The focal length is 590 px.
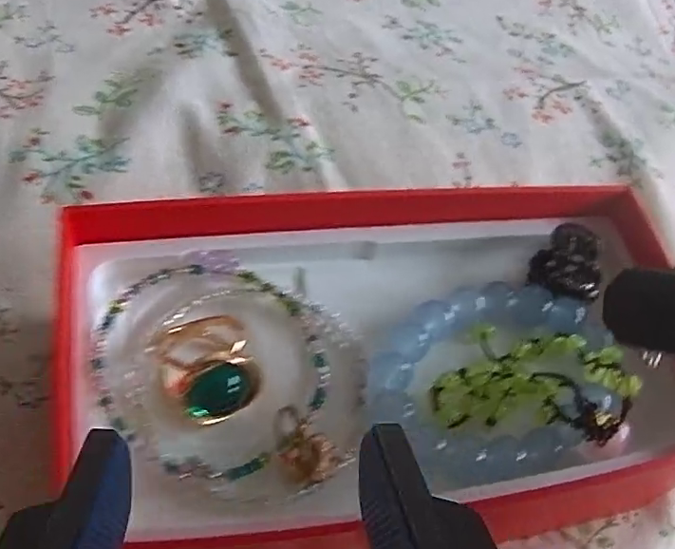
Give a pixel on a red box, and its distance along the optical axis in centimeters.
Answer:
[345, 205], 19.8 centimeters

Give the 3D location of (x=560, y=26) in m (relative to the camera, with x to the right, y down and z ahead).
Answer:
(0.149, -0.159, 0.421)

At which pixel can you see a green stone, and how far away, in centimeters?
(215,390), 16.6 centimeters

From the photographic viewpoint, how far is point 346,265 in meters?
0.20

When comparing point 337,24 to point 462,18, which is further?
point 462,18

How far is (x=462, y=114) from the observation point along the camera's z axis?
310 millimetres

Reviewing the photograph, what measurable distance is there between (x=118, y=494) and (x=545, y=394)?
0.12m

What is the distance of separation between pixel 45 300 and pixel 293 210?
9.1 centimetres

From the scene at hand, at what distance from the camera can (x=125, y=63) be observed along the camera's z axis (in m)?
0.31

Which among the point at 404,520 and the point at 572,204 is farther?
the point at 572,204

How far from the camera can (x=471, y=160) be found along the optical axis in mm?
294

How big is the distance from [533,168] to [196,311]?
18.0 cm

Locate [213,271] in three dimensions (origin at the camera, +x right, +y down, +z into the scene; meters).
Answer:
(-0.034, -0.001, 0.193)

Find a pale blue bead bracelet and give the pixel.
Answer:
(401, 357)

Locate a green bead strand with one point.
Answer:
(516,375)

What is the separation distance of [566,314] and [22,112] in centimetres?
22.4

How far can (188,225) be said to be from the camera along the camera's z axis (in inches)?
7.47

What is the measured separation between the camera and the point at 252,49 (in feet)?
1.03

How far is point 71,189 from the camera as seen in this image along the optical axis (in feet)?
0.78

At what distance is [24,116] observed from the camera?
26.4cm

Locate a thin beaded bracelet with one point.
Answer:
(113, 375)

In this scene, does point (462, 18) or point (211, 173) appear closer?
point (211, 173)
